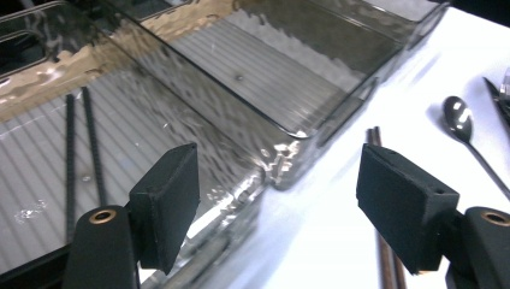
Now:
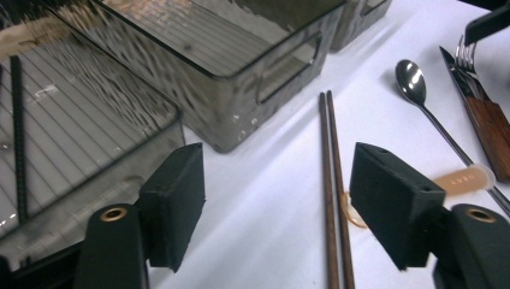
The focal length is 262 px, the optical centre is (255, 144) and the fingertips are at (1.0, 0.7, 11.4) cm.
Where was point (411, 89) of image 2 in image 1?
[459, 128]
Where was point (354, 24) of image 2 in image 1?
[401, 59]
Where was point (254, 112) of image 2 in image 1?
[314, 154]
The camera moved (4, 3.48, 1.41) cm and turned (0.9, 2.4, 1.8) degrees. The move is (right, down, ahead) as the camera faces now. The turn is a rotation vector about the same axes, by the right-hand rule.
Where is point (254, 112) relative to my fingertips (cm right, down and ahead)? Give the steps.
Same point in image 1: (314, 154)
Lens distortion: small
Corrected for the turn = (314, 154) rotated by (-0.9, -2.4, -1.8) degrees = (303, 156)
Disparity in x = 303 - 254 = 49 px
Pixels from centre = 303 - 255 = 48 px
Depth = (focal length · move right - pixels from centre · move ahead) / disparity = (262 · 4 - 48 · 1.41) / 49 = (1048 - 67.68) / 49 = 980.32 / 49 = 20.0 cm
Right of the camera = (x - centre x) · depth / focal length = (254 - 255) · 20.0 / 262 = -0.1 cm
Down from the camera = (y - centre y) · depth / focal length = (112 - 144) · 20.0 / 262 = -2.4 cm
Offset = (right, down, depth) - fingertips = (-0.1, -2.4, 20.0) - (1.0, 0.7, 11.4) = (-1.1, -3.1, 8.6) cm
Between the fingers? no
